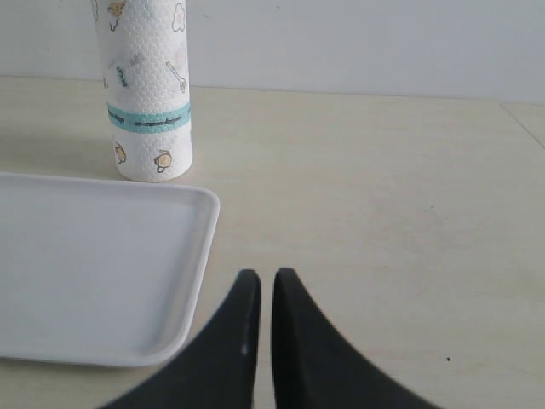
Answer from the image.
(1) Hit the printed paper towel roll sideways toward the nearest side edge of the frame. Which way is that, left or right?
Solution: Left.
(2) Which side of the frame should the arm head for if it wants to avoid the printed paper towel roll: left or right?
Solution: Right.
